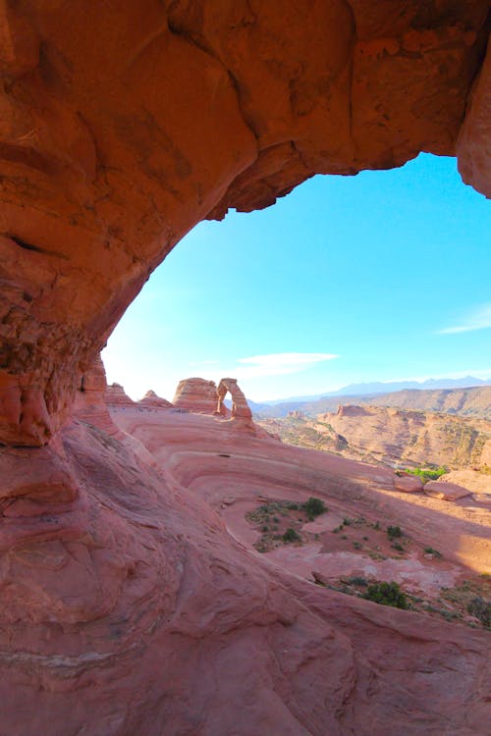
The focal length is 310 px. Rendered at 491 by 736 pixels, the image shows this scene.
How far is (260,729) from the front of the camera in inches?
101

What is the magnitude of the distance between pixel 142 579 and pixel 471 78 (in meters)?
6.49

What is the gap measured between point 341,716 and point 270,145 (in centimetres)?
661

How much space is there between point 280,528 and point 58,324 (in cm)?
1268

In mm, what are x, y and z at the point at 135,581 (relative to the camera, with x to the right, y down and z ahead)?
(-1182, 2286, 3357)

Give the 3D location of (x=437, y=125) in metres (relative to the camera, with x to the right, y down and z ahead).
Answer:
(2.37, -3.00, 3.87)

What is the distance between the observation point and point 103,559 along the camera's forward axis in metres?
3.30

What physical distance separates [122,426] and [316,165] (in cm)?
1938

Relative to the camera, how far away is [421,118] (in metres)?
3.83

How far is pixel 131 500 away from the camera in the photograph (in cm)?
505

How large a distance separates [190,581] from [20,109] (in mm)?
4862

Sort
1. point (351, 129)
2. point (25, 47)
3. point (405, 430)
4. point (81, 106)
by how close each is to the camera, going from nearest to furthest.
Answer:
point (25, 47)
point (81, 106)
point (351, 129)
point (405, 430)

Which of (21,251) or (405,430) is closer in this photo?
(21,251)

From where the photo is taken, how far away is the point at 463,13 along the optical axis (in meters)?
3.04

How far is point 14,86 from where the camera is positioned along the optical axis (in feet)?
7.57

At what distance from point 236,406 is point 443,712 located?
21170 mm

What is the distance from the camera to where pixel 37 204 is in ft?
9.18

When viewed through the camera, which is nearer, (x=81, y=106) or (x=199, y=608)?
(x=81, y=106)

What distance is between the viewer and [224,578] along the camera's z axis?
4.11 metres

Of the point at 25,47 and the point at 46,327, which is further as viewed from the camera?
the point at 46,327

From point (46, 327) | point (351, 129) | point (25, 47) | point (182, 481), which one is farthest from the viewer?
point (182, 481)

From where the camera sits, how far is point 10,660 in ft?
8.16

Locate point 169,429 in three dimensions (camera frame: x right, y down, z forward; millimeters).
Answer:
(-5246, 4231, 21625)
